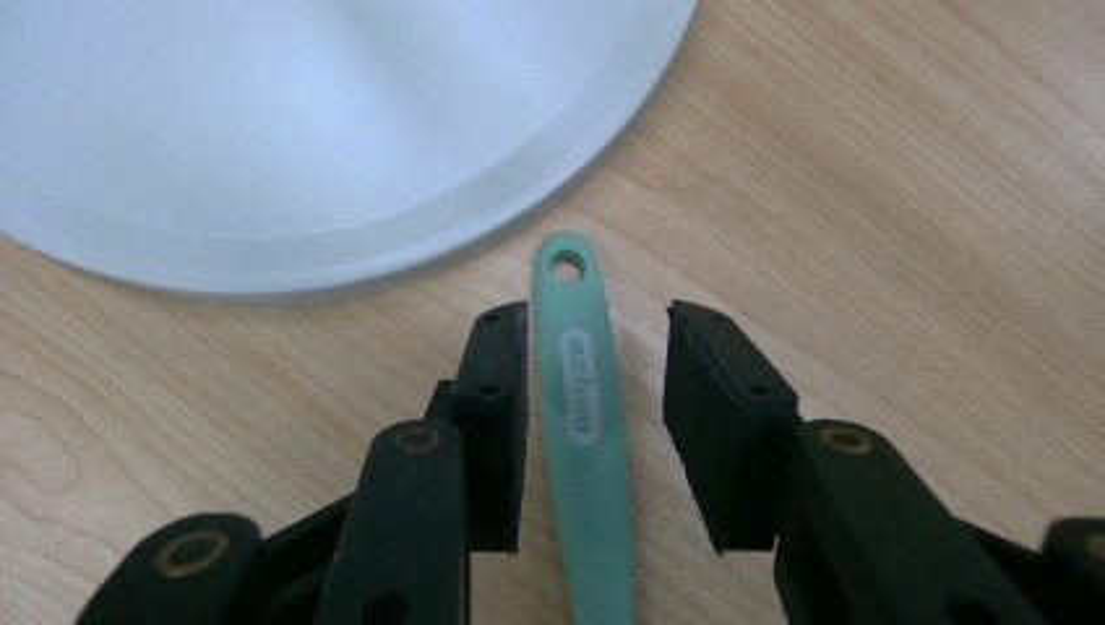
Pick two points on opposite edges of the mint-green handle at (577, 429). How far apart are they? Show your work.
Real size ~ 1.7 cm
Endpoints: (546, 432), (624, 425)
Apparent size = sqrt((624 - 546)**2 + (432 - 425)**2) = 78 px
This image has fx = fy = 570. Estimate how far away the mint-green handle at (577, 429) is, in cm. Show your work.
Distance = focal length * real size / apparent size = 570 * 1.7 / 78 = 12.4 cm
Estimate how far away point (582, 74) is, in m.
0.128
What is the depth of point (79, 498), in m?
0.123
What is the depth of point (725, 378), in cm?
7.6
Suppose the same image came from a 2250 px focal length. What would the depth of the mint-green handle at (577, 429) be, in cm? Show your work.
Distance = focal length * real size / apparent size = 2250 * 1.7 / 78 = 49.0 cm
